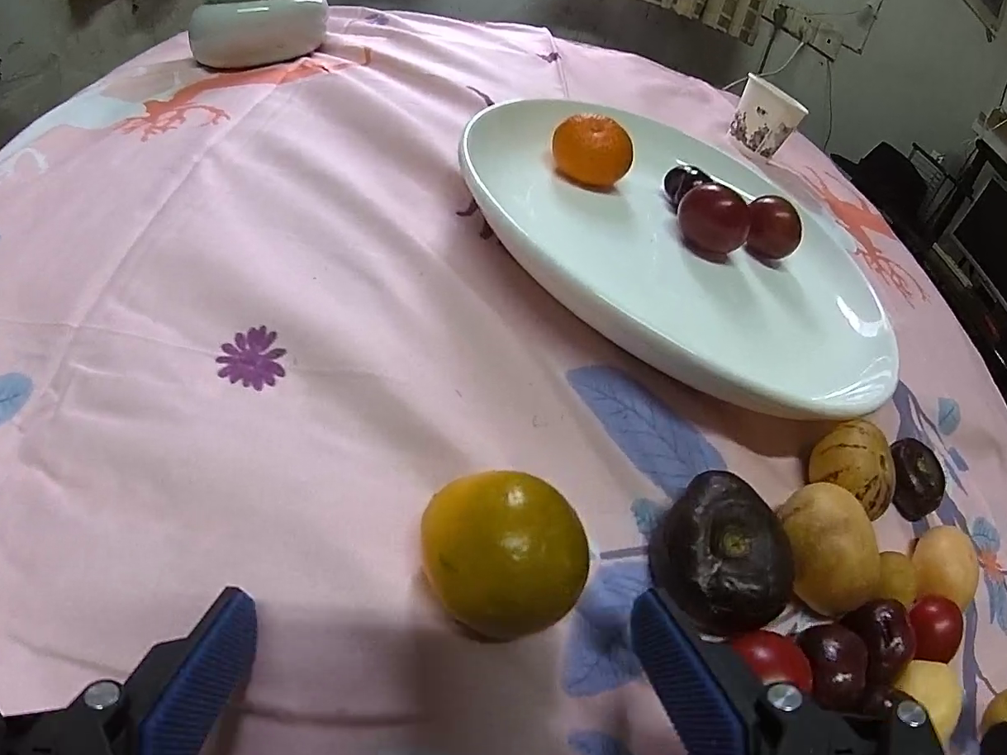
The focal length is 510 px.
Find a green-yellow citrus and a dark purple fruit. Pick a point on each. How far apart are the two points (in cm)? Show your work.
Green-yellow citrus: at (505, 555), depth ≈ 10.4 cm
Dark purple fruit: at (724, 555), depth ≈ 12.2 cm
Offset in the image plane ≈ 6.4 cm
Depth offset = 12.2 - 10.4 = 1.8 cm
Straight-line distance = sqrt(offset in the image plane^2 + depth offset^2) = sqrt(6.4^2 + 1.8^2) = 6.6 cm
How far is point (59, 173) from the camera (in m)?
0.22
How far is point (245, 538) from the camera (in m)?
0.13
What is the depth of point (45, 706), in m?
0.09
